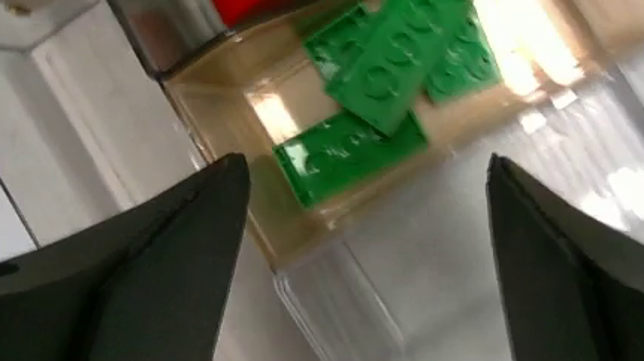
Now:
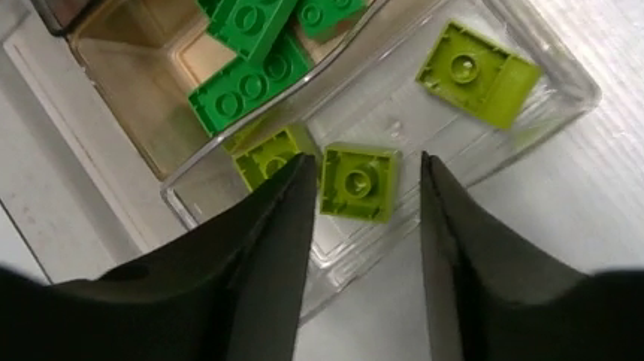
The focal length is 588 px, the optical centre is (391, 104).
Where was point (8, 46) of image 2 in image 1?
[38, 56]
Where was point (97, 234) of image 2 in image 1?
hidden
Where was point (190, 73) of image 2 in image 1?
[267, 117]
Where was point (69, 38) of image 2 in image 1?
[165, 82]
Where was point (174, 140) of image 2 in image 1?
[271, 211]
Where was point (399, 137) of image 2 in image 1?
hidden
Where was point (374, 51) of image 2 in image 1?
[492, 123]
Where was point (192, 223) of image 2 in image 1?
[305, 321]
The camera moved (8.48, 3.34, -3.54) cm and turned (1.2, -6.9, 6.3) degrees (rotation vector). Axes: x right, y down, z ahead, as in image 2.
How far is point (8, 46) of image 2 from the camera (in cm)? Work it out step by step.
In image 1: (38, 56)
Lens distortion: small
Without the rotation = (38, 56) rotated by (-1.2, 6.9, -6.3) degrees = (126, 104)
Shift in x = 126 - 8 = 118 px
Pixels from centre = 126 - 391 = -265 px
Depth = (focal length * move right - pixels from centre * move ahead) / shift = (588 * 8.48 - (-265) * (-3.54)) / 118 = (4986.24 - 938.1) / 118 = 4048.14 / 118 = 34.3 cm
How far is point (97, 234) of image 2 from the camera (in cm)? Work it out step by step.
In image 1: hidden, so can't triangulate
Depth by eye ~ 32.7 cm
